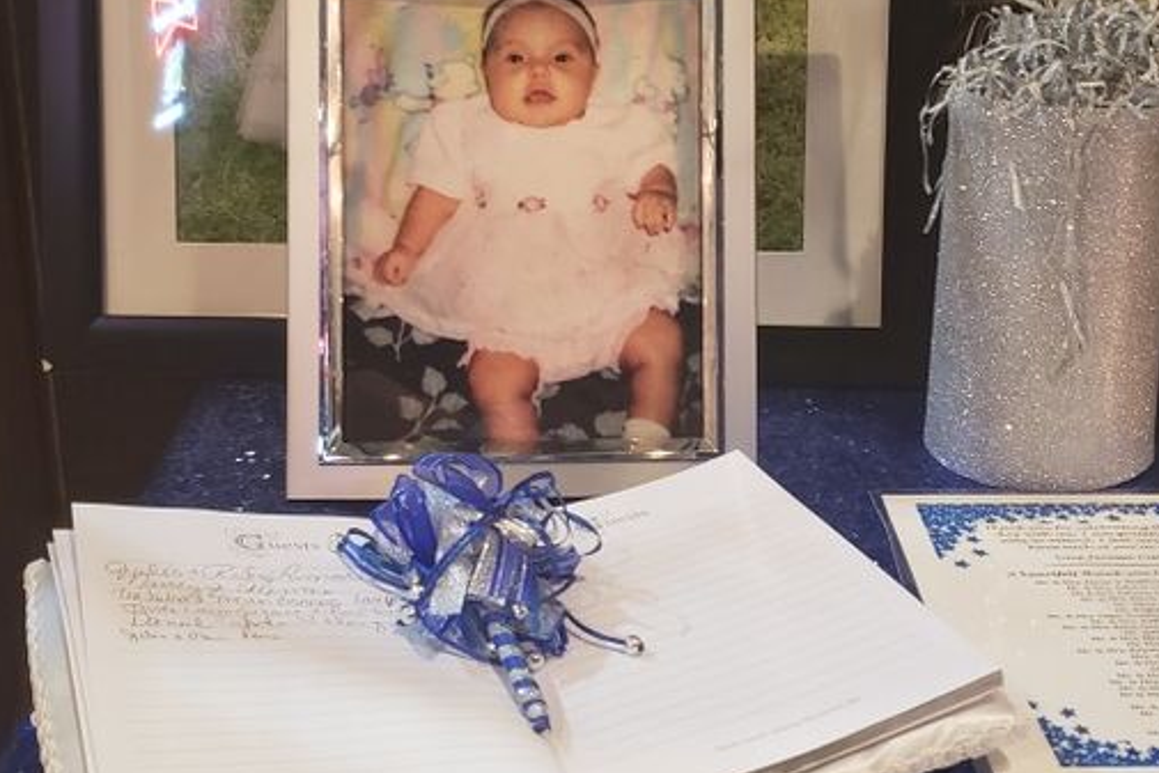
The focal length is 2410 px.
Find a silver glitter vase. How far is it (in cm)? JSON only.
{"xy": [1052, 294], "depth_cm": 131.3}
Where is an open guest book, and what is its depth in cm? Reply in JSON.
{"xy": [428, 744], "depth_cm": 105.8}
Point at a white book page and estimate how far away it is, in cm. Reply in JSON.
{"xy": [278, 691], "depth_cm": 108.2}
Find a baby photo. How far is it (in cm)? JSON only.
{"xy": [522, 214], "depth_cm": 133.3}
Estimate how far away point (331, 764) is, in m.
1.04
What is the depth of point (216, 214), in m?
1.47
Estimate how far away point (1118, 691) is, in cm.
114.1
